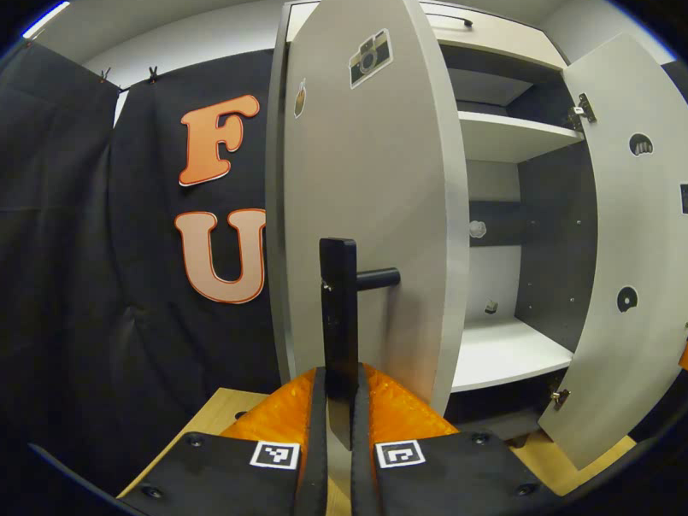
- Can you tell if pixel x=355, y=159 is closer to the camera than pixel x=112, y=327?
- yep
- Would pixel x=171, y=325 be more than 140 cm from the camera in this shot?
- nope
- Let me know the depth of pixel x=567, y=284. In cm, please.
- ~32.1 cm
- What is the distance between the camera and pixel x=393, y=180 in cm?
- ~12.4 cm
